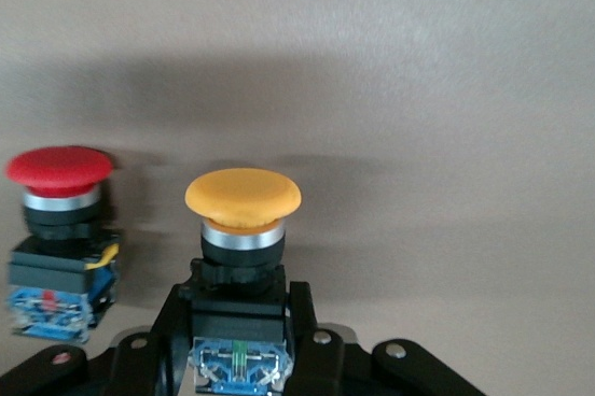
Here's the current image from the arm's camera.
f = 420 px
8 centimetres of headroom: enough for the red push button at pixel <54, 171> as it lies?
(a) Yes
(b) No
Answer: (a)
